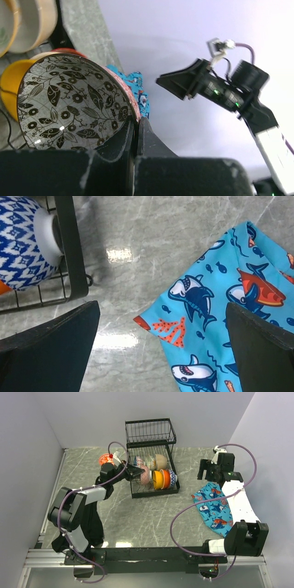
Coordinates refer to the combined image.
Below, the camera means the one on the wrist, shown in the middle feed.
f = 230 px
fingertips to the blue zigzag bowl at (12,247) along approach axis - 3.5 inches
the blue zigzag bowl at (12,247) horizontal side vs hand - left
